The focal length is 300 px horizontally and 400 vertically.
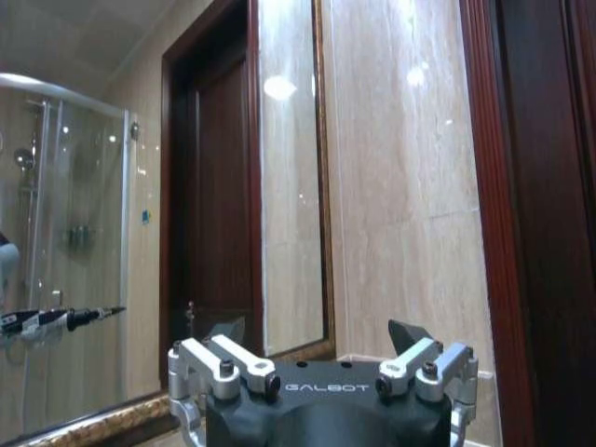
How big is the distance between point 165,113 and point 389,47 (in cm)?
116.4

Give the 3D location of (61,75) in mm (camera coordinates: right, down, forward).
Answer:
(-1486, -708, 1889)

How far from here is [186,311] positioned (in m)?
1.512

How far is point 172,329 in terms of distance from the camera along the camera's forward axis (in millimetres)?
1476

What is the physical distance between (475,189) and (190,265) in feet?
4.235

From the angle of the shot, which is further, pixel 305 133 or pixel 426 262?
pixel 305 133

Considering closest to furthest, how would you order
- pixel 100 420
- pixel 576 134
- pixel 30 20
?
pixel 100 420 → pixel 576 134 → pixel 30 20

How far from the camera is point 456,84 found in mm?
777

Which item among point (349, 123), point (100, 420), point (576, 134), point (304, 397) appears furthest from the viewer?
point (349, 123)

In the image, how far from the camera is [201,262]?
1501 millimetres

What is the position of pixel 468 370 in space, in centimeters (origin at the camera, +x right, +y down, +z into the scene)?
(8.2, 5.2, 14.6)

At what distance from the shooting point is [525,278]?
0.707 metres

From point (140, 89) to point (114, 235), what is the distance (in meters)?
0.677

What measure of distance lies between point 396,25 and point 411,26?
0.152ft

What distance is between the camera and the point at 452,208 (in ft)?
2.503

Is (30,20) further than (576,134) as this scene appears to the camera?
Yes

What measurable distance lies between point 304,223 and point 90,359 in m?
1.577

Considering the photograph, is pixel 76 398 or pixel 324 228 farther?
pixel 76 398

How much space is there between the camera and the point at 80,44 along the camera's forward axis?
172.3 cm

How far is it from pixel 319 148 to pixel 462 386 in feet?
2.472

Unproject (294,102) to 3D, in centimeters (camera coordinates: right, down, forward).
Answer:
(-2.0, -33.9, 110.3)

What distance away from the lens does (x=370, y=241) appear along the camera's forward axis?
2.933 ft

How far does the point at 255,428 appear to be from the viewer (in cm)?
11.5
